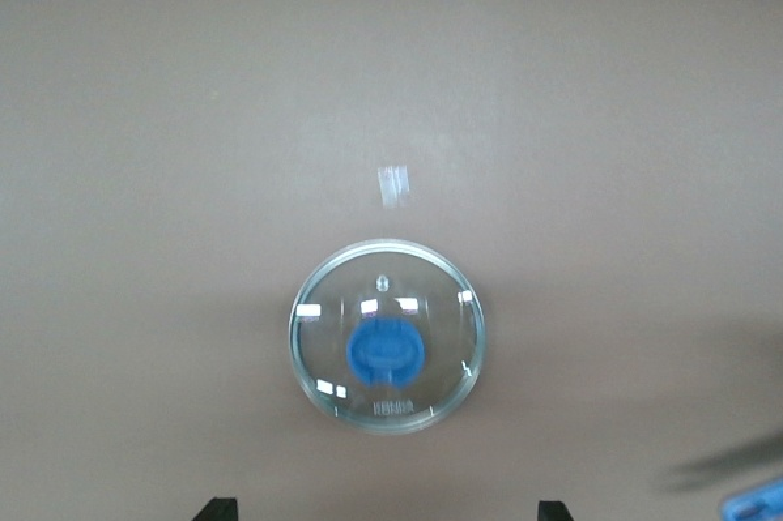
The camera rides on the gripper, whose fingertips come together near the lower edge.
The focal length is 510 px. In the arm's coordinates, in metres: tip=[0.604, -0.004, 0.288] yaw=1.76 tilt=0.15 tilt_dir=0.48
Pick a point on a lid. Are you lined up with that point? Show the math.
Lid: pixel (387, 325)
Spot straight below the gripper: (395, 328)
Error right in the picture ≈ -0.007 m
Error up in the picture ≈ 0.001 m
Picture right, in the arm's axes = (cos(yaw), sin(yaw)) = (cos(1.76), sin(1.76)) = (-0.188, 0.982)
Picture up, in the arm's axes = (-sin(yaw), cos(yaw)) = (-0.982, -0.188)
Move = error right × picture right + error up × picture up = -0.007 × (-0.188, 0.982) + 0.001 × (-0.982, -0.188) = (0.000, -0.007) m
Target = tip + move = (0.604, -0.004) + (0.000, -0.007) = (0.604, -0.011) m
Distance to move = √(0.000² + (-0.007)²) = 0.007 m
Lined up (within 0.02 m)? 0.007 < 0.02, so yes
